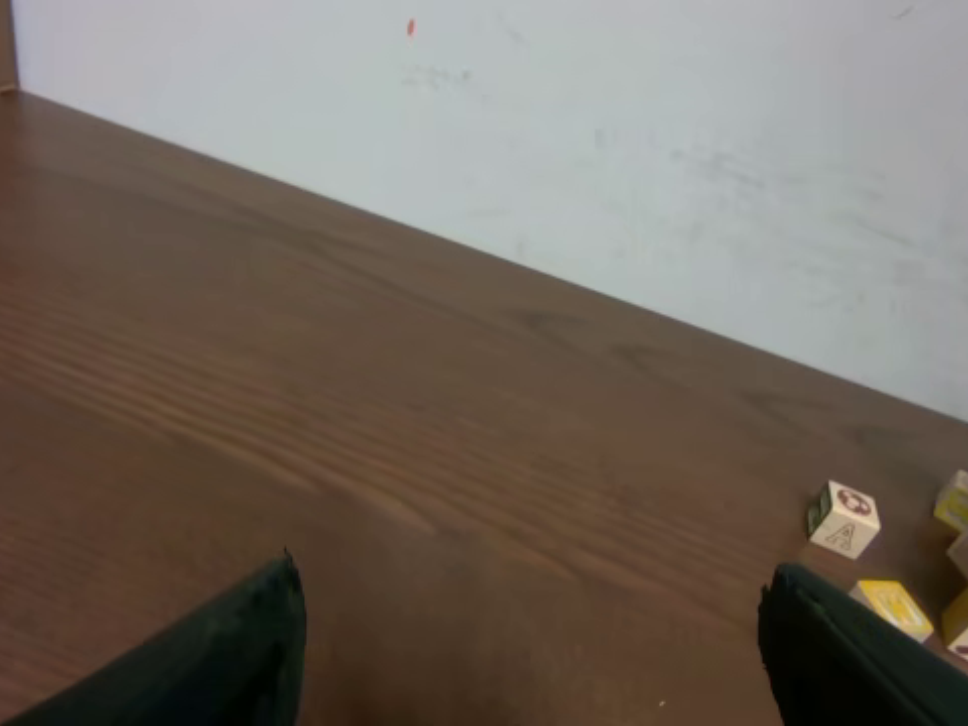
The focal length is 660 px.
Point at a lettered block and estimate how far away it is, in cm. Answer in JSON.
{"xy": [841, 513], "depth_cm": 38.5}
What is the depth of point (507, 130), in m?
0.551
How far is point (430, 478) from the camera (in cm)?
34.9
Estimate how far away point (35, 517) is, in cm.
26.2
